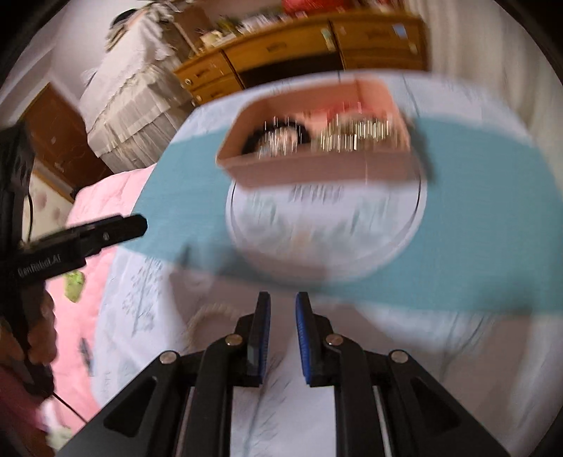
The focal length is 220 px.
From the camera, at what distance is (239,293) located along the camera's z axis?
0.588 feet

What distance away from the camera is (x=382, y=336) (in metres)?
0.127

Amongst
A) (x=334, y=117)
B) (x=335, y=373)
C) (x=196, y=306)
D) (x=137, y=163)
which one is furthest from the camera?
(x=137, y=163)

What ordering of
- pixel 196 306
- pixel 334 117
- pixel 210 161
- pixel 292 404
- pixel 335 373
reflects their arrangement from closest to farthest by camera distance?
pixel 335 373, pixel 292 404, pixel 196 306, pixel 334 117, pixel 210 161

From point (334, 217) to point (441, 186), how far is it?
107 mm

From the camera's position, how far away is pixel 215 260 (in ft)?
0.667

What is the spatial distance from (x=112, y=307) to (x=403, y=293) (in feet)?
1.219

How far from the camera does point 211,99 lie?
0.954 metres

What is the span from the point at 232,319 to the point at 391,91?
350 mm

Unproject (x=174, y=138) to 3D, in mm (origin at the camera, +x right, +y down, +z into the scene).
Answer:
(-231, -222, 381)

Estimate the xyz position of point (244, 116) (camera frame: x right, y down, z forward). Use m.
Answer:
(-0.047, -0.155, 0.232)

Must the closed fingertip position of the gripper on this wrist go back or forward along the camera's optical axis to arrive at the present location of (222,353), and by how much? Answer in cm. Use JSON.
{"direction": "back", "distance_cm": 6.3}

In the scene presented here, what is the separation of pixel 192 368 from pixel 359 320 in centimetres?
11.6

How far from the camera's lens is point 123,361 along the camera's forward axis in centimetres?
19.6

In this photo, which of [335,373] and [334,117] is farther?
[334,117]

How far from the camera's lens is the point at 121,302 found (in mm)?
238

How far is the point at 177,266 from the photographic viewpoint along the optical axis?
8.65 inches

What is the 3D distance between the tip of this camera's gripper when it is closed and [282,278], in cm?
4.3

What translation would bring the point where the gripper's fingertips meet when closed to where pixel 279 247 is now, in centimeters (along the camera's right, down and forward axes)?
(-0.4, -3.2, 5.6)

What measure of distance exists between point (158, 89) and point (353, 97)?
1221 millimetres

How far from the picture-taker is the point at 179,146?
349 millimetres

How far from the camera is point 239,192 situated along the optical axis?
230 mm

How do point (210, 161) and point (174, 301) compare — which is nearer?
point (174, 301)

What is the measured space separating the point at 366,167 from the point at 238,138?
5.83 inches

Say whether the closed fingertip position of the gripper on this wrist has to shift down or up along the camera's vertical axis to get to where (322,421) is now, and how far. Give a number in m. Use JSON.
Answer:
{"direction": "down", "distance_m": 0.092}

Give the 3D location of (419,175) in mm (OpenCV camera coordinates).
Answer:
(127, -62, 164)

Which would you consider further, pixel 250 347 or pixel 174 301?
pixel 174 301
